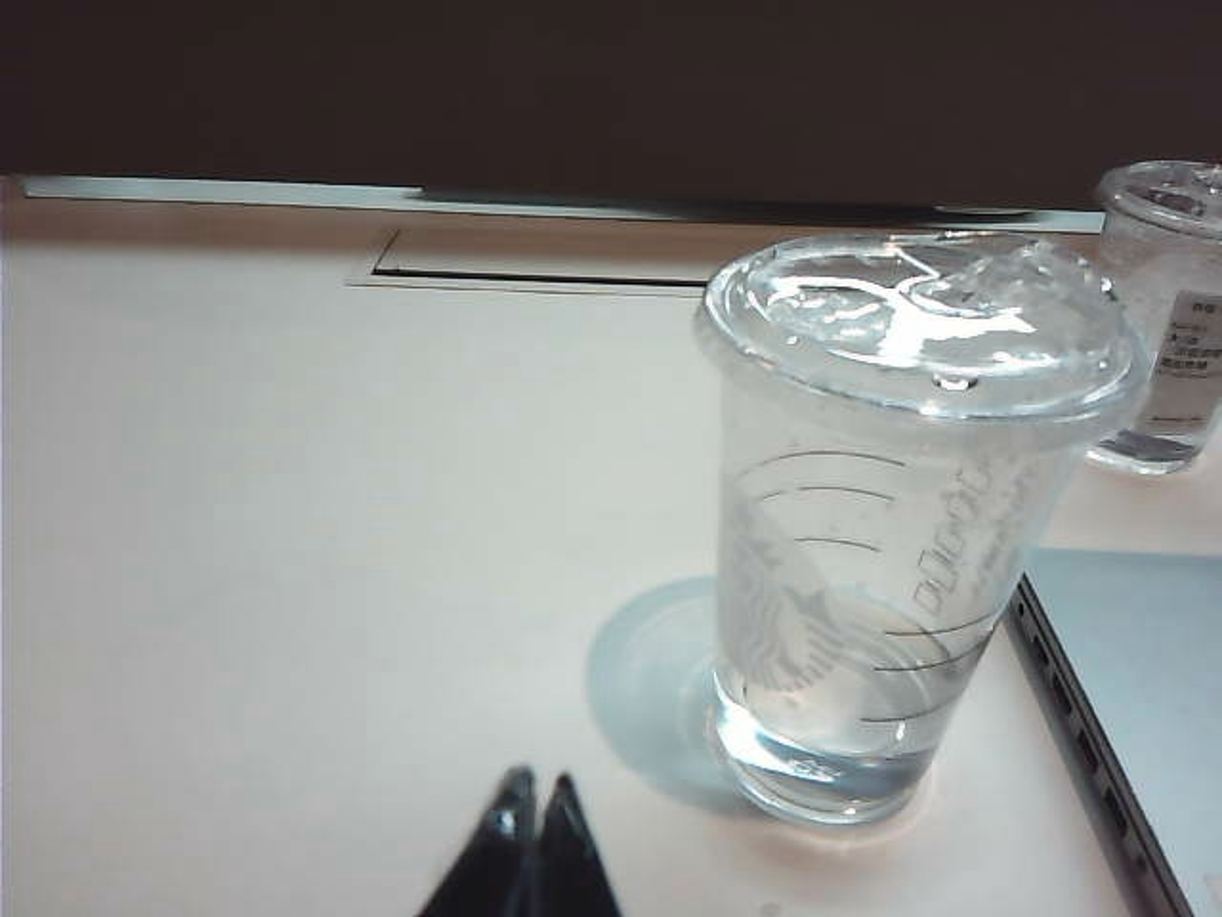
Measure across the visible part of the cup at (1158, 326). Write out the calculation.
Actual size ≈ 15.0 cm
Opposite edges: (1154, 474), (1164, 161)
Apparent size = √((1164 − 1154)² + (474 − 161)²) = 313 px
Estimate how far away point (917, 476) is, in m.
0.177
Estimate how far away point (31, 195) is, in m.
0.691
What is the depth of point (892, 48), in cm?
61.7
